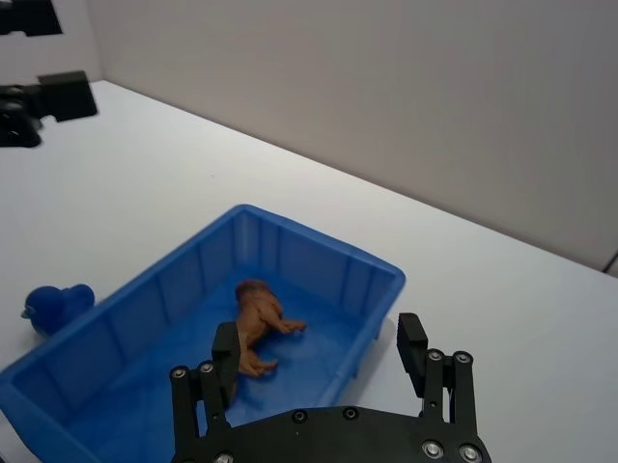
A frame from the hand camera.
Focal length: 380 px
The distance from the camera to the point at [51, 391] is 248 mm.
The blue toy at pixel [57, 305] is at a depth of 309 mm.
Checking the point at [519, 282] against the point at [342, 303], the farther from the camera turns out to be the point at [519, 282].
